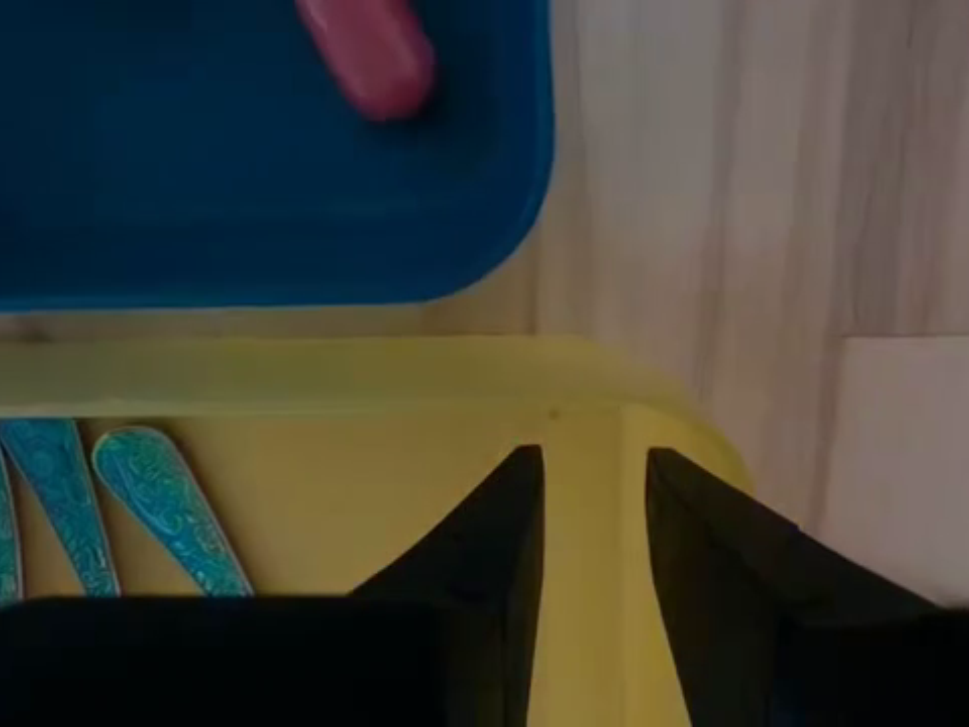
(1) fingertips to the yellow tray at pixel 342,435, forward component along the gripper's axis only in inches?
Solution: 1.6
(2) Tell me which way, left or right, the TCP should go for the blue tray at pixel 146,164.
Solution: left
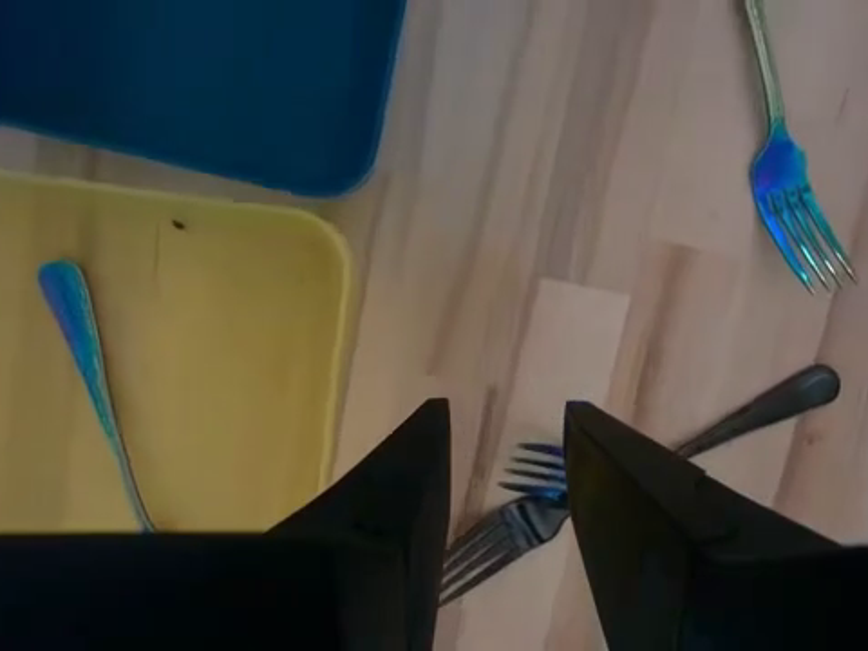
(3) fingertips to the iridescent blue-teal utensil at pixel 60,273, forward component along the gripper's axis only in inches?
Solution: 5.1
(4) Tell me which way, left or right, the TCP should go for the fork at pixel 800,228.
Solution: right
